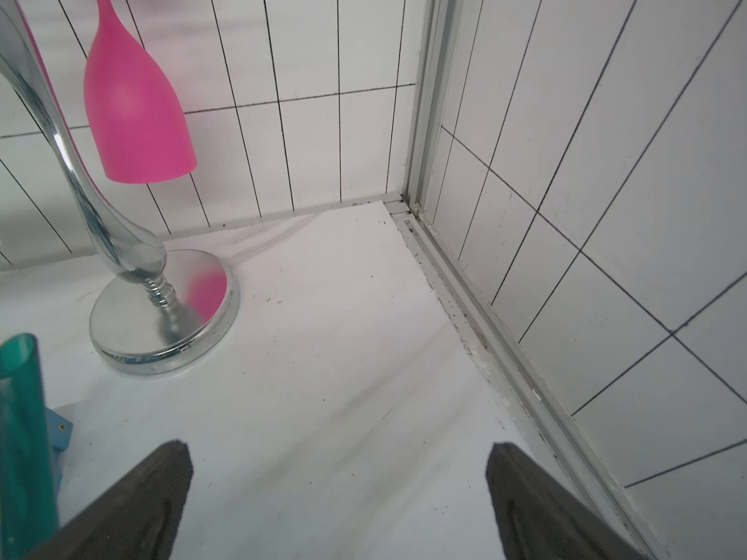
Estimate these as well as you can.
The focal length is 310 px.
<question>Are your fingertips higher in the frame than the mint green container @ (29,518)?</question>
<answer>Yes.</answer>
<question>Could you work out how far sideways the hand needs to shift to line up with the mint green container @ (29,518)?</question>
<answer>The lateral move that lines the hand up with the mint green container is 0.109 m left.</answer>
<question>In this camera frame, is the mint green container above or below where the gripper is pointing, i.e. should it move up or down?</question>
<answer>In the gripper's camera frame, the direction toward the mint green container is down.</answer>
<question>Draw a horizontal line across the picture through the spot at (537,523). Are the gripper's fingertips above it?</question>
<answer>Yes.</answer>
